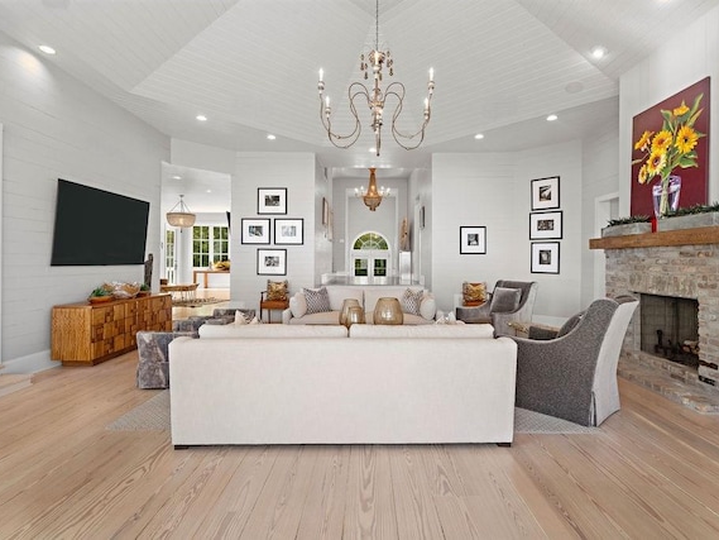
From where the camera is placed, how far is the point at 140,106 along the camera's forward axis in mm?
6037

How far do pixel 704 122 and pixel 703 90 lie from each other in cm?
29

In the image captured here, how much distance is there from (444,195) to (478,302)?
226 centimetres

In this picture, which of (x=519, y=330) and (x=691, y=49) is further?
(x=519, y=330)

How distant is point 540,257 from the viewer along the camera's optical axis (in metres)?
7.91

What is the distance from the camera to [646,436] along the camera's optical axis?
2.93 metres

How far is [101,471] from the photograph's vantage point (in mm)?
2485

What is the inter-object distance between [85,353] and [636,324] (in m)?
6.33

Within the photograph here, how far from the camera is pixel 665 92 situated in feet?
14.2

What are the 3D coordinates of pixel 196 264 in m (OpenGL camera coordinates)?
(-6.05, 0.19, -15.63)

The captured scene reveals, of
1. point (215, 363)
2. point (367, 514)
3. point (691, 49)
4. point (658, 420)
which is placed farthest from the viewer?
point (691, 49)

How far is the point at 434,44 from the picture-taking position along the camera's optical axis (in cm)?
574

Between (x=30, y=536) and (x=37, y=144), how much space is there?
4342 mm

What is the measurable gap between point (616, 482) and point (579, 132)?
20.5 feet

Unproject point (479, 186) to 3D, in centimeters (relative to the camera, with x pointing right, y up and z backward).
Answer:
(238, 166, -826)

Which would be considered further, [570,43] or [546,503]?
[570,43]

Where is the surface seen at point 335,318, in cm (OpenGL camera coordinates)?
(-31, -63, -550)

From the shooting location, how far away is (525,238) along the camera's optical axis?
8.13 metres

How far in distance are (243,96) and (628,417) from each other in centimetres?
616

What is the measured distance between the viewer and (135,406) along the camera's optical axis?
3611mm

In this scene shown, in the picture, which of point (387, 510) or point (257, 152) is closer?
point (387, 510)

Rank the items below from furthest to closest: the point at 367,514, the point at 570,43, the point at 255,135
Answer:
the point at 255,135, the point at 570,43, the point at 367,514

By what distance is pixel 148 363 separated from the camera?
408cm
